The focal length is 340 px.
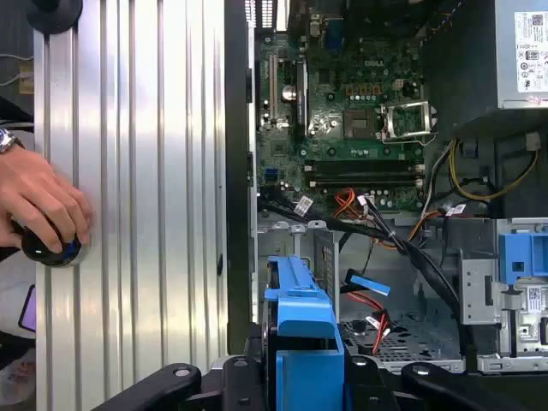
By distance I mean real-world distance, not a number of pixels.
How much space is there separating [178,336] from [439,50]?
20.23 inches

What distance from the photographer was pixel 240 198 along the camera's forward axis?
299 millimetres

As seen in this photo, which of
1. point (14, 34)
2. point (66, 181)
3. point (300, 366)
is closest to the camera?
point (300, 366)

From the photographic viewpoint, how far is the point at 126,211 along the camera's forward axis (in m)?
0.47

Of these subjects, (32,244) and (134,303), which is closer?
(32,244)

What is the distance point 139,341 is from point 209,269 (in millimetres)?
138

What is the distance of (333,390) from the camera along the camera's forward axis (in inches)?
4.14

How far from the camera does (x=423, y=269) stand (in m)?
0.36

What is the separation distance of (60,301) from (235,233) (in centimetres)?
33.0

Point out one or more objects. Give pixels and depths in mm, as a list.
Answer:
- black knob (50, 248): 414 mm
- disk (300, 315): 113 mm
- slatted table (145, 171): 474 mm

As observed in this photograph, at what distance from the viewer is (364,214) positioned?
0.40 metres

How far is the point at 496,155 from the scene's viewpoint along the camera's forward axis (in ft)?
1.55

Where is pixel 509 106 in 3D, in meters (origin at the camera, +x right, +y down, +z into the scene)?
(0.229, -0.099, 0.324)

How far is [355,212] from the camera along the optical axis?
0.41 m

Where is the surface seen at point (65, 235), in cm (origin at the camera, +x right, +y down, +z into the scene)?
(-26.2, 3.3, 42.7)

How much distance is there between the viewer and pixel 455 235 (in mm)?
385

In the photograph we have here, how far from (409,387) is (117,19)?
0.56m

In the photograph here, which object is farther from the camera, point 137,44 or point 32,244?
point 137,44
